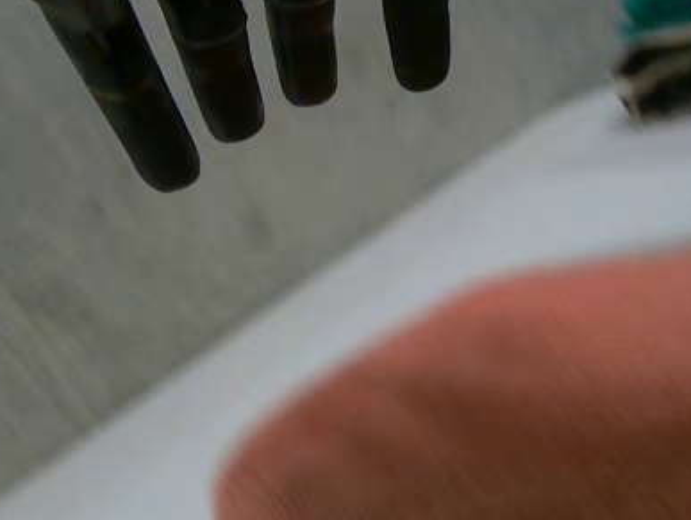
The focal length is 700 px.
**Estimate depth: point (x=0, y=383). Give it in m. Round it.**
0.55 m or so.

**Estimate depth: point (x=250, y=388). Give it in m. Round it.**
0.46 m or so.

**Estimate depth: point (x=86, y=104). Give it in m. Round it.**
0.60 m or so.

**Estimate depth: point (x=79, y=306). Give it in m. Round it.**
0.58 m or so.

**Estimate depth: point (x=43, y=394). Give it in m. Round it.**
0.57 m or so.

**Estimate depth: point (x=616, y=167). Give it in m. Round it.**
0.48 m or so.

